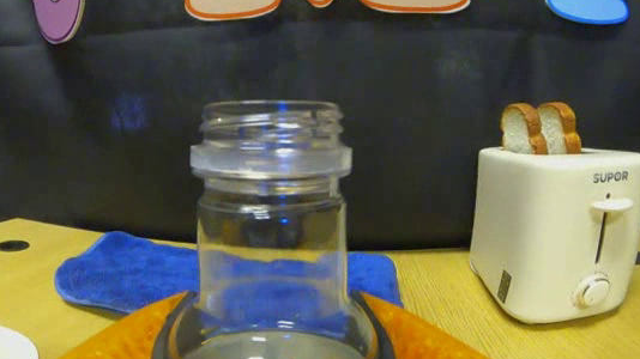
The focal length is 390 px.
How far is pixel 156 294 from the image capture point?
31.3 cm

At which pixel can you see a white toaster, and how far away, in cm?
(557, 235), 26.4 cm

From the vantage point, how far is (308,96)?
46.5cm

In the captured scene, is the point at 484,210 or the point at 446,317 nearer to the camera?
the point at 446,317

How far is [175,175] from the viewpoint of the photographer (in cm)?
50.9

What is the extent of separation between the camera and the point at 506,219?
0.336 m

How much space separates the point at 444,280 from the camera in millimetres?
436

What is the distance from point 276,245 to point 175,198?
0.475m

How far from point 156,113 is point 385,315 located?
458 mm

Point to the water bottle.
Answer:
[270, 317]

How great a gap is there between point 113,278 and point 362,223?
12.58 inches

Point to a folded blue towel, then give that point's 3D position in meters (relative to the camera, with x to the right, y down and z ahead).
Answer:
(134, 271), at (-0.185, 0.112, 0.351)

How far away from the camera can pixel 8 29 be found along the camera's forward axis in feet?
1.381

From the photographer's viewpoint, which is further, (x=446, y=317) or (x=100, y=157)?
(x=100, y=157)

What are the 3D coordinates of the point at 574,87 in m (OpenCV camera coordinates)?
(0.361, -0.130, 0.438)

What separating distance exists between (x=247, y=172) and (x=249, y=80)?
1.356 ft

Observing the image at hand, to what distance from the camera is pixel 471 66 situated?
0.443 m

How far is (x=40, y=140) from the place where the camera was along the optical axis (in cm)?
48.0

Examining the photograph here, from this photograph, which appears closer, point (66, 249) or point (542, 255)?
point (542, 255)

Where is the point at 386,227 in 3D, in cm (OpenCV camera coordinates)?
(9.1, 7.6, 51.3)
